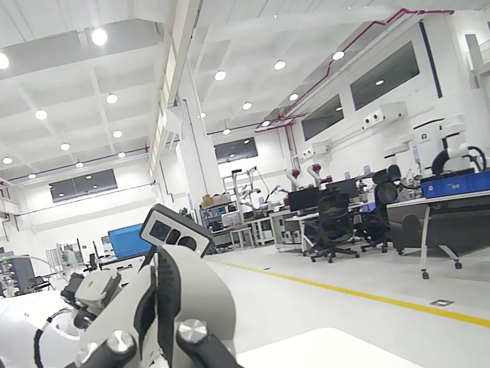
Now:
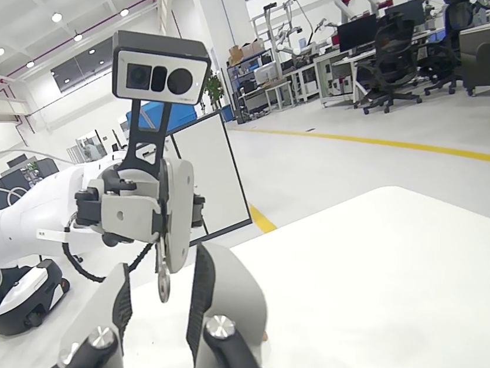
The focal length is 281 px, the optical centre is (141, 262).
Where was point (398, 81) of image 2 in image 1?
[338, 238]
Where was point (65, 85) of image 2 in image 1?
[58, 198]
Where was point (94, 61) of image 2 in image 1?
[88, 185]
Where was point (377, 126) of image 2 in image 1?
[323, 273]
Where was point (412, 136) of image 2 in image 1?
[354, 285]
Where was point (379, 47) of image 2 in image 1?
[322, 211]
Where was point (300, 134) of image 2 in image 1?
[258, 271]
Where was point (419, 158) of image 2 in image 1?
[361, 304]
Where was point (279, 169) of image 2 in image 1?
[240, 299]
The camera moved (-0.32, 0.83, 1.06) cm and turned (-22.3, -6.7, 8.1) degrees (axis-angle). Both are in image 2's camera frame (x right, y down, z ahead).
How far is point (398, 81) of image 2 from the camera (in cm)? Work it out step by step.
In image 1: (338, 238)
Lens distortion: too large to triangulate
Depth by eye ≈ 302.3 cm
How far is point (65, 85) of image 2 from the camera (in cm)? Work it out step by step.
In image 1: (58, 198)
Lens distortion: small
With the camera's turn undone = (58, 198) rotated by (22.3, 6.7, -8.1) degrees = (64, 82)
Parallax in y = 82 - 85 = -3 px, too small to triangulate
Depth by eye ≈ 652.9 cm
